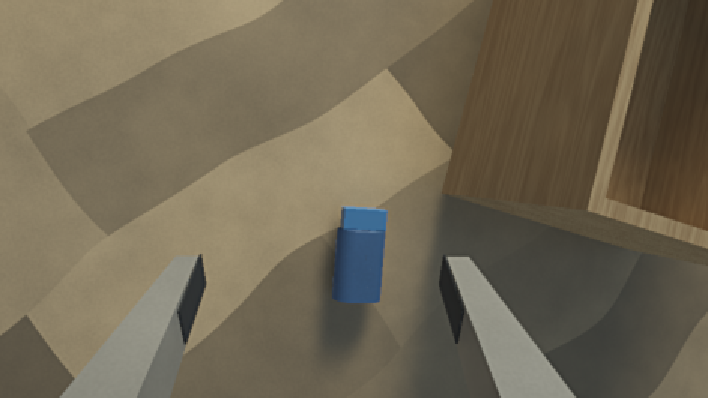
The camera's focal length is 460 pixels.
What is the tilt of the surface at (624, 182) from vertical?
90°
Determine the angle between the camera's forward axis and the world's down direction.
15°
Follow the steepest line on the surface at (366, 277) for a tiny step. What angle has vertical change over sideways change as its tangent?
1°
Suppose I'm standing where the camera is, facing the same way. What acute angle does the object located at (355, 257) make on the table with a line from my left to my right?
85°
